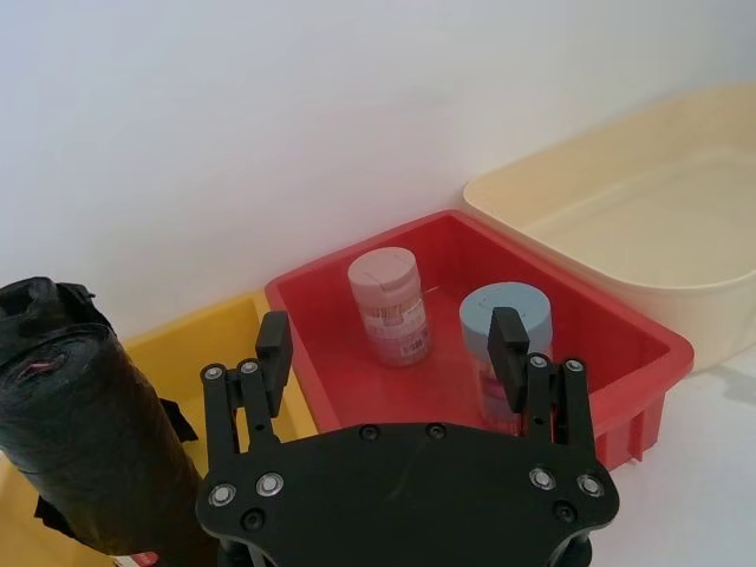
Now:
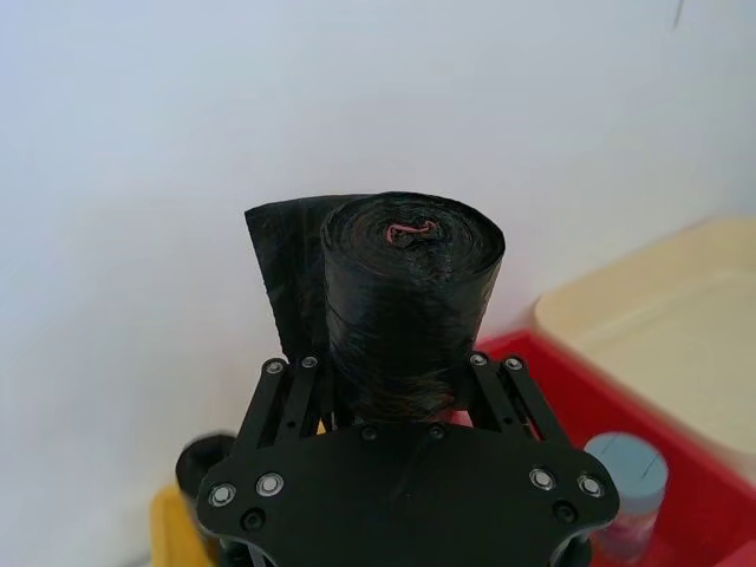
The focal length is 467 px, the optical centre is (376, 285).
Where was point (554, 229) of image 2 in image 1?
[477, 98]
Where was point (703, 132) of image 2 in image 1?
out of view
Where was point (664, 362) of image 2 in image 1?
[617, 243]
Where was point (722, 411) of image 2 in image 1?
[672, 283]
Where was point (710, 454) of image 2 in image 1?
[615, 296]
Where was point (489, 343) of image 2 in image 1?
[408, 225]
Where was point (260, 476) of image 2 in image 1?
on the gripper
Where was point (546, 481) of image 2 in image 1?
on the gripper
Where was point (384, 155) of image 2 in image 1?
out of view
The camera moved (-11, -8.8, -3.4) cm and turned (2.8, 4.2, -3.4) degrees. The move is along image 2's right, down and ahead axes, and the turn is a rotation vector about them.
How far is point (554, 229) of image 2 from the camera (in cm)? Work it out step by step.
Match in image 1: (477, 98)
Lens distortion: small
Corrected for the turn = (477, 98) rotated by (-2.8, -4.2, 3.4) degrees = (450, 131)
Disparity in x = 450 - 554 = -104 px
Pixels from centre = 450 - 376 = 74 px
Depth = (focal length × move right - pixels from centre × move ahead) / disparity = (467 × (-11) - 74 × (-3.4)) / (-104) = (-5137 - (-251.6)) / (-104) = -4885.4 / (-104) = 47.0 cm
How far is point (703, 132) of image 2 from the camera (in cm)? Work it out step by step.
Match in image 1: out of view, so can't triangulate
Estimated depth ≈ 50.9 cm
